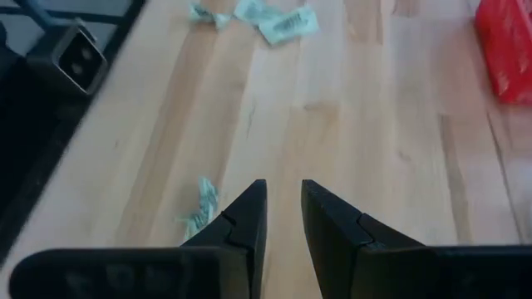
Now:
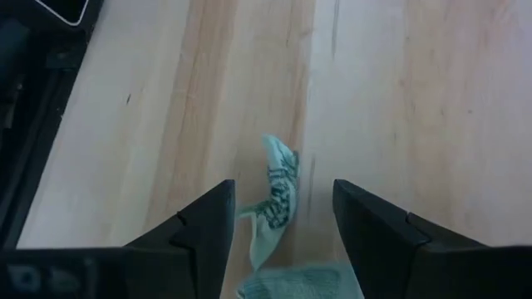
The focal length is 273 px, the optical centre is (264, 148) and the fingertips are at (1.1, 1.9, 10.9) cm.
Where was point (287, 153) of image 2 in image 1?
[211, 188]
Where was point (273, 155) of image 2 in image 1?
[203, 187]
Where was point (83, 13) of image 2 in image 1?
[95, 86]
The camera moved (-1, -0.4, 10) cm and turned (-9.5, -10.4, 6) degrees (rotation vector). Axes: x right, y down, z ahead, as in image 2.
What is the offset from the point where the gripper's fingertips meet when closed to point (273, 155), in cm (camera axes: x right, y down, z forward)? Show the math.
In image 1: (203, 187)
Lens distortion: small
Corrected for the turn = (203, 187) rotated by (9.5, 10.4, -6) degrees = (256, 144)
Shift in x = 256 − 273 = -17 px
Pixels from centre = 256 − 264 = -8 px
Depth = (focal length × move right − pixels from centre × move ahead) ÷ shift = (273 × (-1) − (-8) × 10) ÷ (-17) = (-273 − (-80)) ÷ (-17) = -193 ÷ (-17) = 11.4 cm
Right of the camera = (x − centre x) × depth ÷ focal length = (273 − 264) × 11.4 ÷ 273 = 0.4 cm
Down from the camera = (y − centre y) × depth ÷ focal length = (155 − 148) × 11.4 ÷ 273 = 0.3 cm
From the fingertips = (right, down, depth) − fingertips = (0.4, 0.3, 11.4) − (1.1, 1.9, 10.9) = (-0.7, -1.6, 0.5) cm
Between the fingers? maybe
